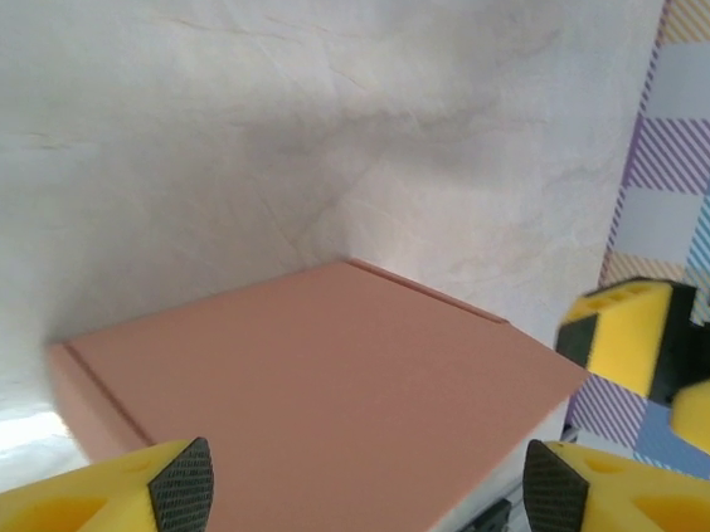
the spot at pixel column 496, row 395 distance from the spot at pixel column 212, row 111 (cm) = 16
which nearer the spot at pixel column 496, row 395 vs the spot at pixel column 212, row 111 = spot at pixel column 496, row 395
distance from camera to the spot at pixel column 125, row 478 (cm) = 7
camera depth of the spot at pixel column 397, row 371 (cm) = 18
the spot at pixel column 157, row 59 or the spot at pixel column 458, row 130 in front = spot at pixel column 157, row 59
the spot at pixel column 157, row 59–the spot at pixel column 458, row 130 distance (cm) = 20
